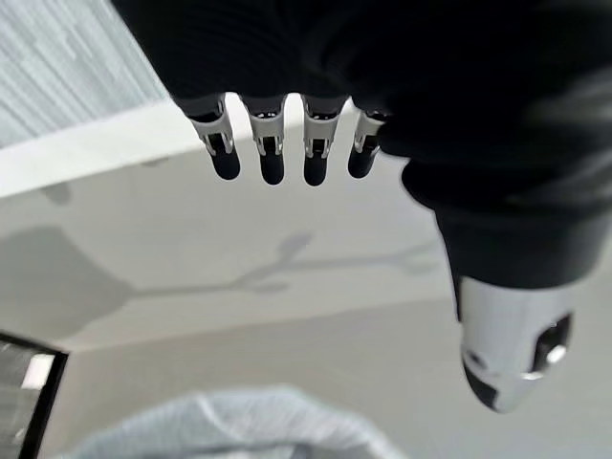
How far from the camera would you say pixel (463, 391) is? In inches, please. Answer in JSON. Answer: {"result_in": 21.5}
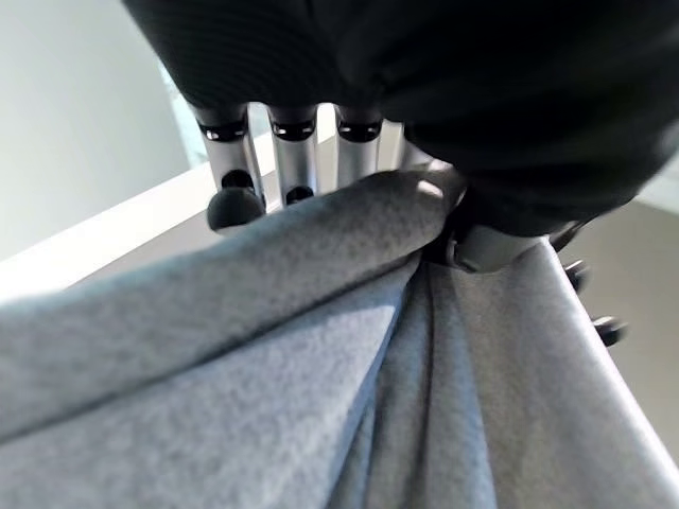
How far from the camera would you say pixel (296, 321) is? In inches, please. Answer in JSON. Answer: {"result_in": 2.7}
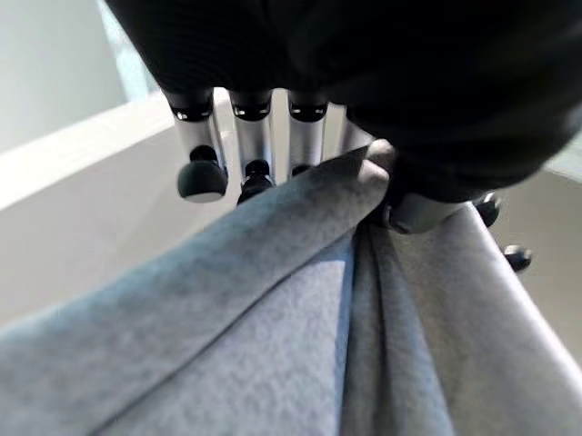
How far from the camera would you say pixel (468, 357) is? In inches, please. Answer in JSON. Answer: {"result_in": 3.1}
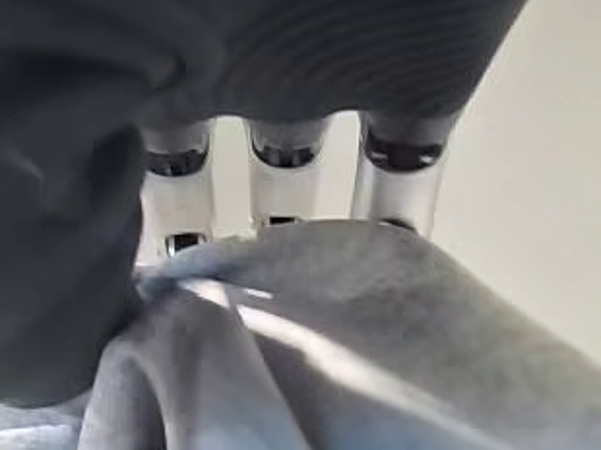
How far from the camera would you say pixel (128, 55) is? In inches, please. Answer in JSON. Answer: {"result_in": 2.8}
